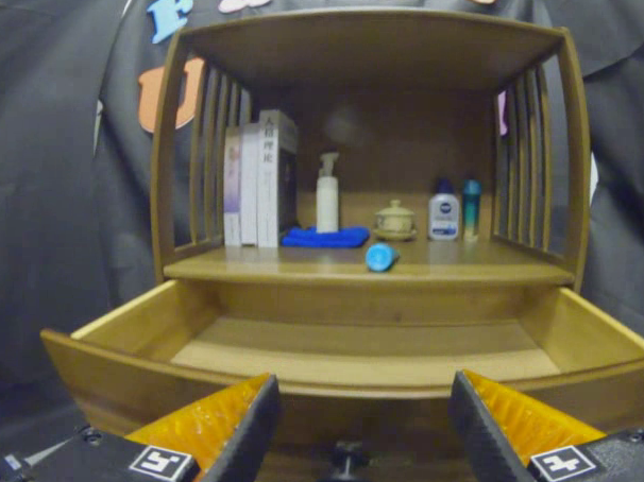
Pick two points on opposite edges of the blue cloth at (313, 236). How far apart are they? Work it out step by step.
Actual span ≈ 15.1 cm
Edges: (284, 236), (369, 236)
Apparent span = 369 - 284 = 85 px
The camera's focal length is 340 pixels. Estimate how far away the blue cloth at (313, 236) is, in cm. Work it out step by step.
Depth = focal length · actual span / apparent span = 340 · 15.1 / 85 = 60.4 cm
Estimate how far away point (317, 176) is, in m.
0.718
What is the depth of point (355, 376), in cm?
36.4
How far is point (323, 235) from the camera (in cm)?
58.9
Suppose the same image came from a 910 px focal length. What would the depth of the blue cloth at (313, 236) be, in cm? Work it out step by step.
Depth = focal length · actual span / apparent span = 910 · 15.1 / 85 = 161.7 cm
